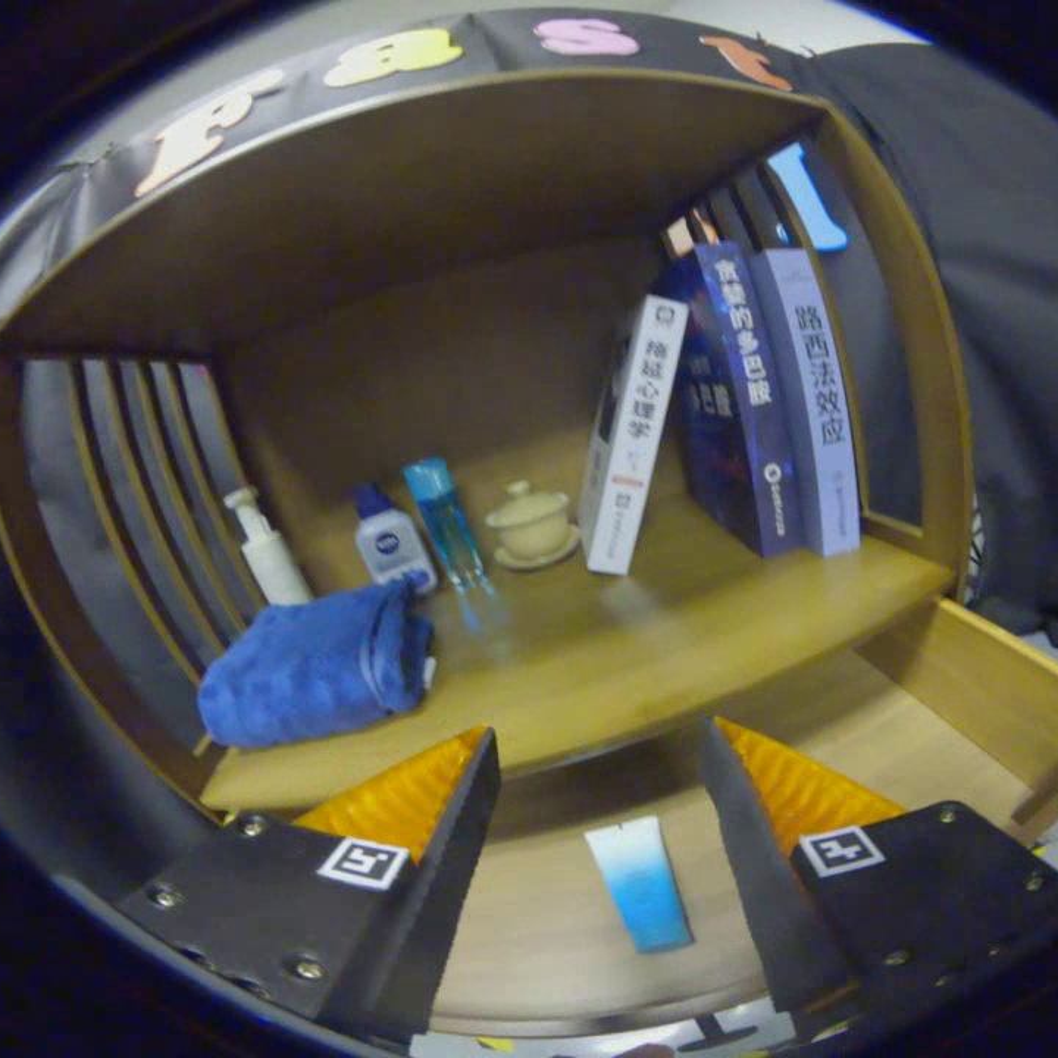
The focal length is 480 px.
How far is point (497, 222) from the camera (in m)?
0.324
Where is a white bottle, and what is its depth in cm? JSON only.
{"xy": [265, 548], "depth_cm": 38.1}
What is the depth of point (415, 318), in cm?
42.8
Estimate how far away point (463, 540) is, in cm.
44.8
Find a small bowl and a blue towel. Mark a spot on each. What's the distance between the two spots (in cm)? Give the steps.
Small bowl: at (525, 523), depth ≈ 42.5 cm
Blue towel: at (316, 673), depth ≈ 24.9 cm
Difference in the image plane ≈ 15.6 cm
Depth difference = 42.5 - 24.9 = 17.6 cm
Total distance = √(difference in the image plane² + depth difference²) = √(15.6² + 17.6²) = 23.5 cm
